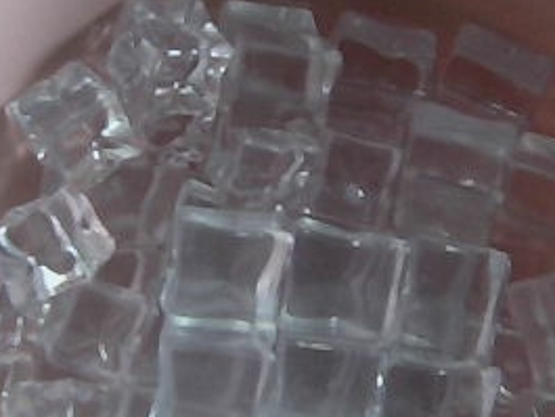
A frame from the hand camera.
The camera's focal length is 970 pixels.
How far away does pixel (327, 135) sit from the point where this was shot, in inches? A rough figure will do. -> Pixel (327, 135) sits about 8 in away.
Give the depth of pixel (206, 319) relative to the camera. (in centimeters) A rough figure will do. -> Around 20 cm.
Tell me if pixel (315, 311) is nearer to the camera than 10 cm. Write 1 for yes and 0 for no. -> 0
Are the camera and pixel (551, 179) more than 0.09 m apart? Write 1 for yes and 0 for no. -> 1
